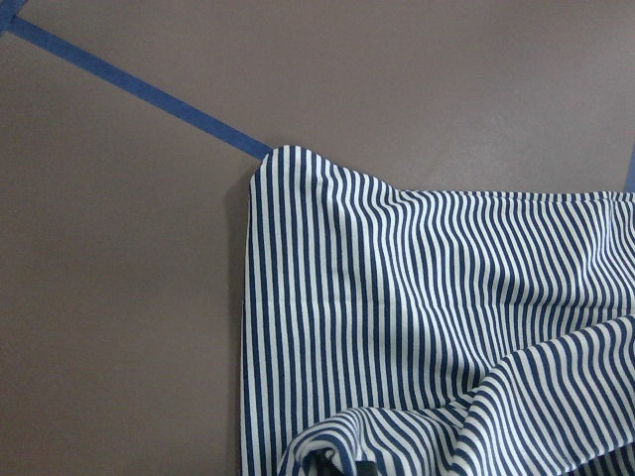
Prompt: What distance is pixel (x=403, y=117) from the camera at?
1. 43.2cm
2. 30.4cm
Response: 2

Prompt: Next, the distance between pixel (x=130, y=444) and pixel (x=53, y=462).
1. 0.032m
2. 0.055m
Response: 1

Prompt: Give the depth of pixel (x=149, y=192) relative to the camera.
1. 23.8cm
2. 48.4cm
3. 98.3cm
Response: 1

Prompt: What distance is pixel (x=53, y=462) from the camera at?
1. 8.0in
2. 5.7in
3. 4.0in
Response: 1

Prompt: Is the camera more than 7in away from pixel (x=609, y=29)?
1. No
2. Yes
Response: 2

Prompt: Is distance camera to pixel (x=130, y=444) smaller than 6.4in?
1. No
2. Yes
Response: 1

